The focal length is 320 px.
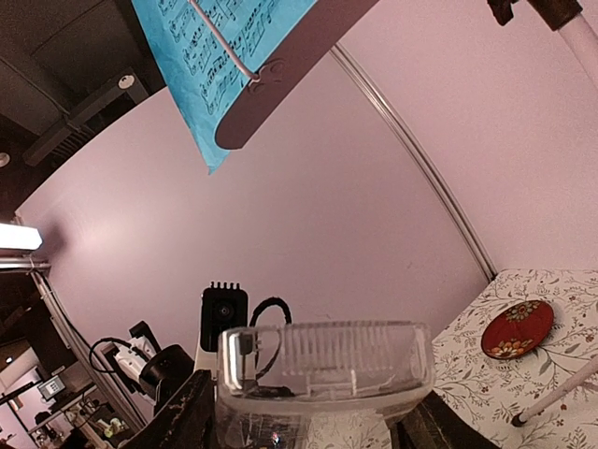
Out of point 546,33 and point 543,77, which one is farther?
point 543,77

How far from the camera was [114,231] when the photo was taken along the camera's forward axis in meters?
0.71

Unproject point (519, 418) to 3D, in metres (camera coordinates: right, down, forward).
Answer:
(0.301, 0.268, 0.307)

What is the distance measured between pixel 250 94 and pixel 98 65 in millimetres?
2973

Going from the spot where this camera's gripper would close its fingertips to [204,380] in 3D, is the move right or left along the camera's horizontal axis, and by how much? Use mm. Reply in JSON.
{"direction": "left", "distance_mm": 29}

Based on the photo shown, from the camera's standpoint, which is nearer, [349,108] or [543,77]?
[543,77]

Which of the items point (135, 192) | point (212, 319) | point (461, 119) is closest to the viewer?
point (212, 319)

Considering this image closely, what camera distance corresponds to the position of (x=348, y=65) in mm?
802

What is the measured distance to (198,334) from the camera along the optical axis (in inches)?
27.90

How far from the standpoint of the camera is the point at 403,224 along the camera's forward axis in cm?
79.1

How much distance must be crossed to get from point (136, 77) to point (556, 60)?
2.83 metres

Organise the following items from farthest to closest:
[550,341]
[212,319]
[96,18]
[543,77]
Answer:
[96,18] → [550,341] → [543,77] → [212,319]

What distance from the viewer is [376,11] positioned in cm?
60.0

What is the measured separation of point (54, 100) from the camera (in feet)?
6.26

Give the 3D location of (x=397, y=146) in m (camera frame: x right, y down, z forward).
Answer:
(0.260, -0.203, 0.810)

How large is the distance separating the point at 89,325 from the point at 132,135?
51.2 cm

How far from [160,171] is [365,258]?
55.4cm

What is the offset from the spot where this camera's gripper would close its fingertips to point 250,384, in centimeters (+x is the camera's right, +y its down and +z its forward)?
(-1.2, -1.9, -3.3)

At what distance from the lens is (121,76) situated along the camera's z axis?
2.19m

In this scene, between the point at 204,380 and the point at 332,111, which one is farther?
the point at 332,111

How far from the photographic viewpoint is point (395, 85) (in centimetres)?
72.3

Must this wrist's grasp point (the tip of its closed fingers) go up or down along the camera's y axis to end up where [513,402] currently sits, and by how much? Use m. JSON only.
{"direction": "down", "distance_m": 0.227}

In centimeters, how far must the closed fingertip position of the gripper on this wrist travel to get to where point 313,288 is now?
66.6

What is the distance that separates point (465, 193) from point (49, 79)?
2.91m

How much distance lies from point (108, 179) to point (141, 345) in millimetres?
495

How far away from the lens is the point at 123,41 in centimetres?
215.5

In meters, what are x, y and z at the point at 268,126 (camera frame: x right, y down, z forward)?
(-0.080, -0.241, 0.775)
